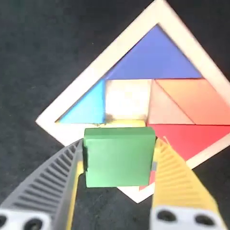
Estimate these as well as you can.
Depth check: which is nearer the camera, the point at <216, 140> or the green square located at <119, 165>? green square located at <119, 165>
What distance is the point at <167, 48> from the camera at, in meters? 0.141
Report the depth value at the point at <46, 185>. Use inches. 3.5
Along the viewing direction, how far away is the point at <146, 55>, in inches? 5.5
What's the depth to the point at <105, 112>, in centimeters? 16.2
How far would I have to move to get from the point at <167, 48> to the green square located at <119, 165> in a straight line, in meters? 0.080
